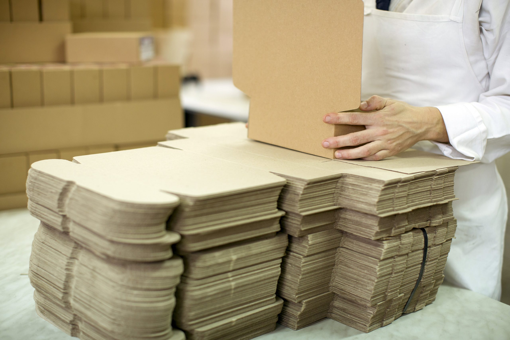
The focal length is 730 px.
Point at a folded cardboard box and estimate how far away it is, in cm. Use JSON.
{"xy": [110, 47], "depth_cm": 246.1}
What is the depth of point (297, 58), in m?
1.704
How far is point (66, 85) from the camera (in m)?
2.218
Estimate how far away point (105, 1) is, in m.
2.662
